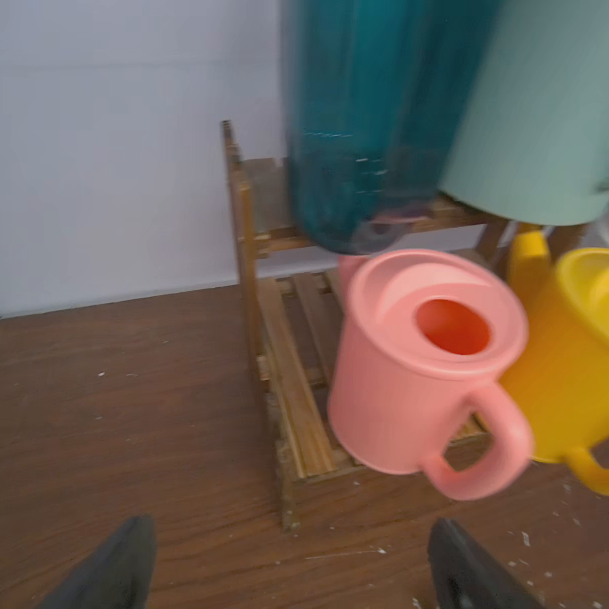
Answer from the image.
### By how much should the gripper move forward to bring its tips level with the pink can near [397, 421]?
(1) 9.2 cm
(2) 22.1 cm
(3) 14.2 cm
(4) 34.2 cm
1

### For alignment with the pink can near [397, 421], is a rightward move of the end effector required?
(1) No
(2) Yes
2

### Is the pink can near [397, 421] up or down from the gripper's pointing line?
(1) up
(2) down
2

